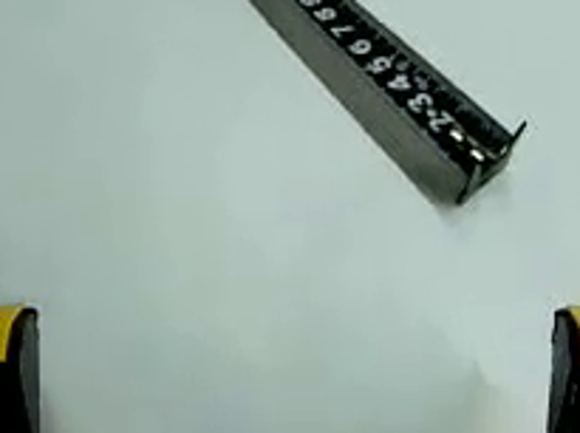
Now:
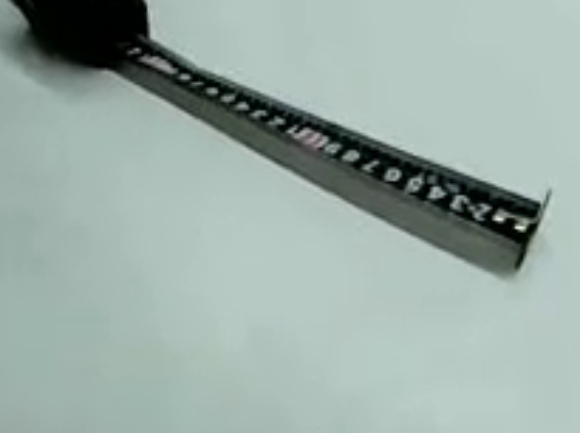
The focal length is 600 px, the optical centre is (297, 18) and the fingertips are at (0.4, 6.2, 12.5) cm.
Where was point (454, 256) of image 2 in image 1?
[393, 161]
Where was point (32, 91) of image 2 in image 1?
out of view
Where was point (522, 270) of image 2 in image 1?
[465, 205]
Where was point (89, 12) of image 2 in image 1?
out of view
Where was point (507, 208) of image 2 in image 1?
[470, 127]
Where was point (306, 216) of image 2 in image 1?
[265, 68]
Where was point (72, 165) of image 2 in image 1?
out of view
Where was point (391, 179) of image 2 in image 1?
[357, 52]
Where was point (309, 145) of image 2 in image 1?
out of view
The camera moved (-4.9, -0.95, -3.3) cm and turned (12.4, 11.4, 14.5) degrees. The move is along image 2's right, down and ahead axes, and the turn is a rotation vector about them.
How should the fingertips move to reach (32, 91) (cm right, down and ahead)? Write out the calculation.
Same point in image 1: out of view, so can't triangulate
Depth by eye: about 30.4 cm
Right of the camera: about -14.5 cm
Down from the camera: about 4.0 cm
From the fingertips = (right, down, depth) - fingertips = (-14.5, 4.0, 30.4) - (0.4, 6.2, 12.5) = (-14.9, -2.2, 17.9) cm
If I closed now, would that point be between the fingertips? no
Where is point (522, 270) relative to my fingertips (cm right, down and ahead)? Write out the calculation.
Same point in image 1: (465, 205)
Lens distortion: too large to triangulate
Depth by eye: about 20.0 cm
Right of the camera: about 8.4 cm
Down from the camera: about 9.4 cm
From the fingertips = (right, down, depth) - fingertips = (8.4, 9.4, 20.0) - (0.4, 6.2, 12.5) = (8.0, 3.2, 7.5) cm
If I closed now, would that point be between the fingertips? no
